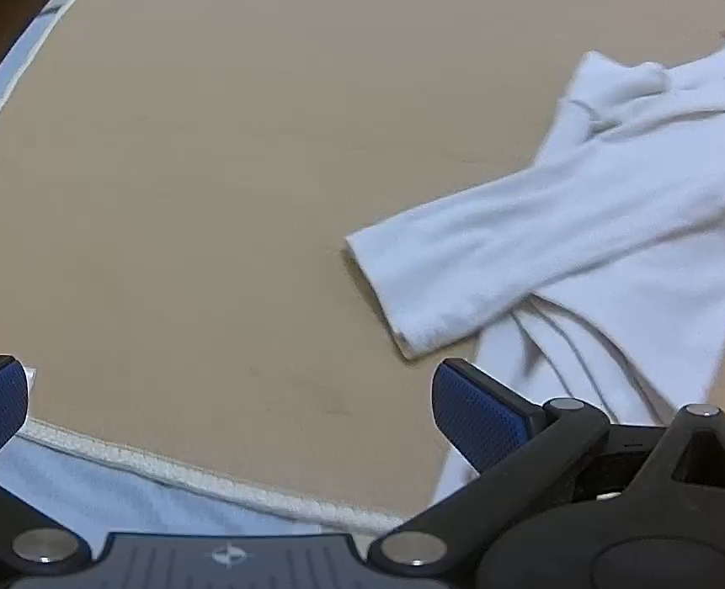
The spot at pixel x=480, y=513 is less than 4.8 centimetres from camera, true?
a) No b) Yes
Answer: a)
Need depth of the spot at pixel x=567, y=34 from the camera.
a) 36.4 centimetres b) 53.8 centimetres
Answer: b)
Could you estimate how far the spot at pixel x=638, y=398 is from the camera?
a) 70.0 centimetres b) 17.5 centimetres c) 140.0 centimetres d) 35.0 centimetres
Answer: d)
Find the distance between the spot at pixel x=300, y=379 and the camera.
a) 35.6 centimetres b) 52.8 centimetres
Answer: a)
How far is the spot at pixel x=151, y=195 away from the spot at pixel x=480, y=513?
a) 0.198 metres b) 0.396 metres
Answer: b)
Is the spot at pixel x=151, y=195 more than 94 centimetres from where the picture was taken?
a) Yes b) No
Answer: b)
